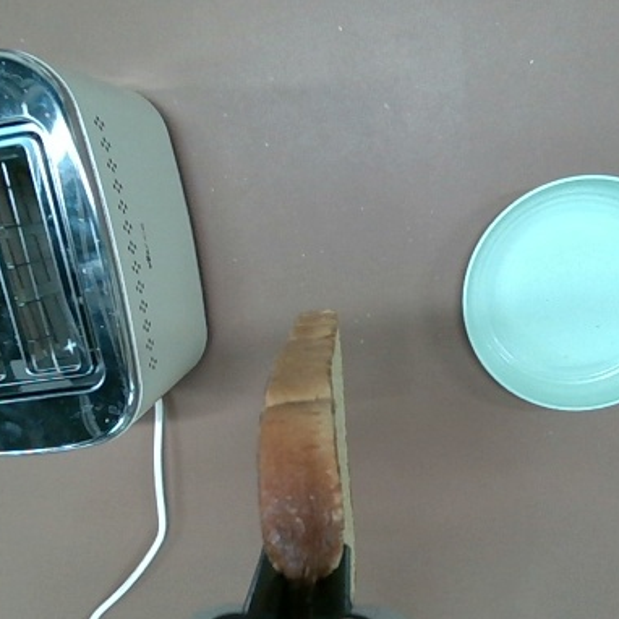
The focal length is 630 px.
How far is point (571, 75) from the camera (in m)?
0.501
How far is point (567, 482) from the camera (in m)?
0.587
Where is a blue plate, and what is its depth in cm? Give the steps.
Pixel: (585, 277)
Endpoints: (584, 177), (584, 409)
Size in pixels = 409 − 177 = 232 px
Actual size ≈ 19.8 cm
Depth = focal length × actual size ÷ size in pixels = 630 × 19.8 ÷ 232 = 53.8 cm
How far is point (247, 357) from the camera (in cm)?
57.8
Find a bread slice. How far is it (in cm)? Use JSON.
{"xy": [303, 483], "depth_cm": 13.4}
